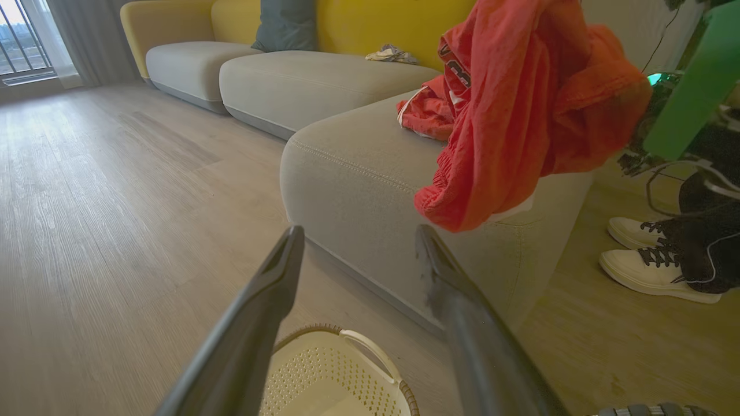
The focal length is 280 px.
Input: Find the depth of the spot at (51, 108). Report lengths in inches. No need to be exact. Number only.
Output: 77
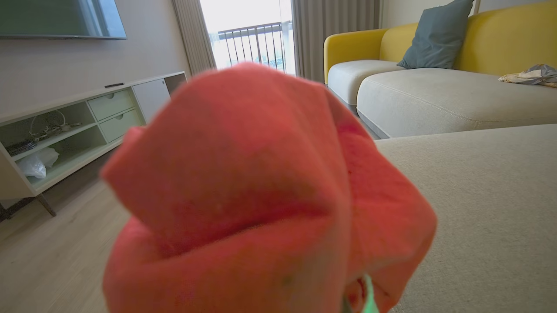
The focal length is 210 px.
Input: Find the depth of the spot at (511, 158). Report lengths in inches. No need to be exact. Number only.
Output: 14
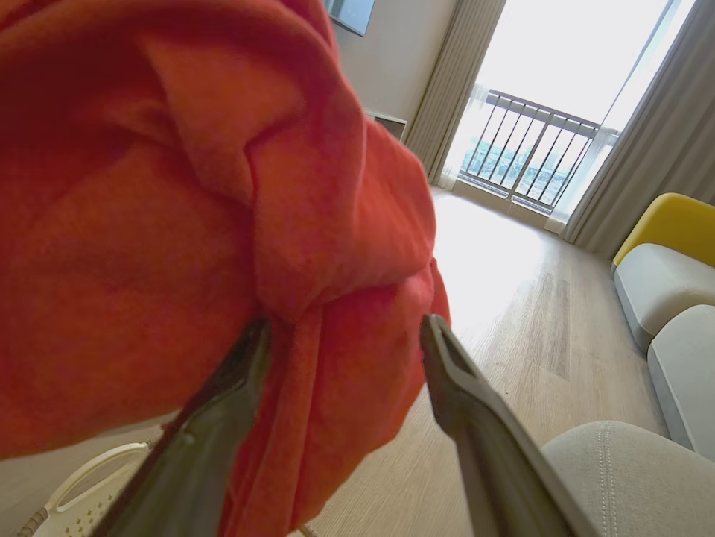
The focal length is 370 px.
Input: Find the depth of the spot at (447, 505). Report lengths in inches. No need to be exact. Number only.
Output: 26
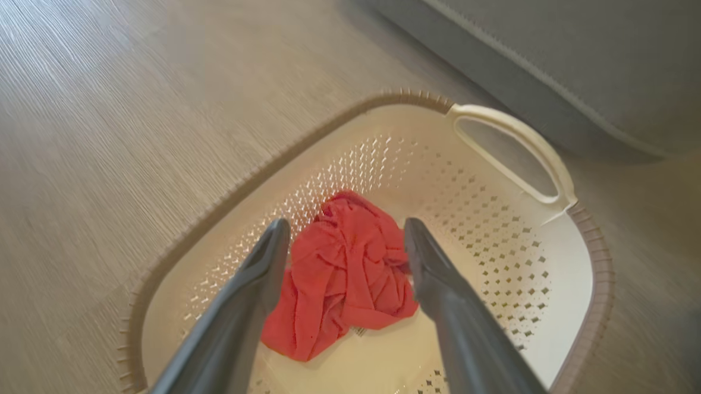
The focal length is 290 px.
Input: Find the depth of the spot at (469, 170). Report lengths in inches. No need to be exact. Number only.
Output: 10
